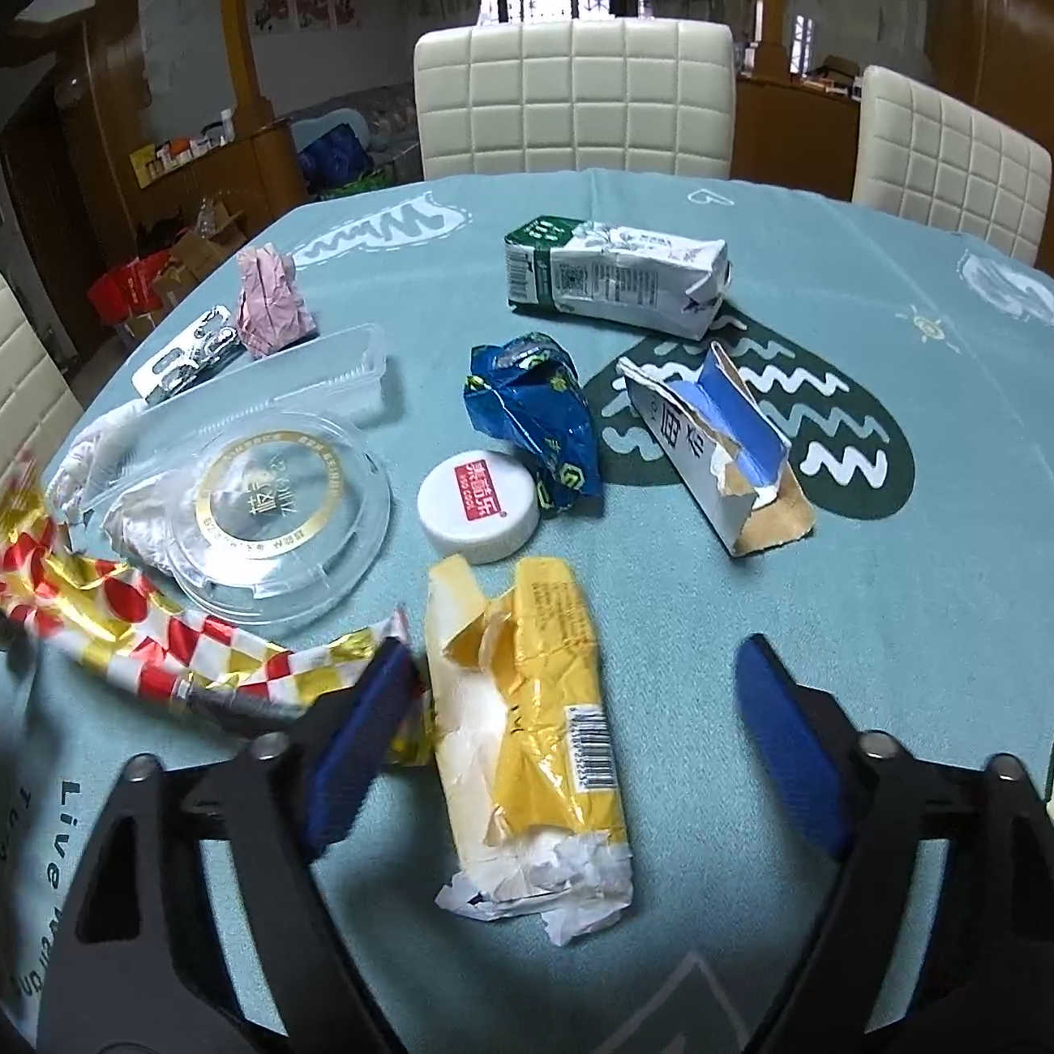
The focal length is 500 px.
Next, the distance between the blue foil wrapper near (524,396) and the white round cap near (478,507). I need it in centimeters.
About 3.6cm.

I'm curious how wide the white round cap near (478,507) is. I need it in centimeters.
About 3.7cm.

At what distance from the camera does the blue foil wrapper near (524,396) appear, in centimeters?
About 14.4cm.

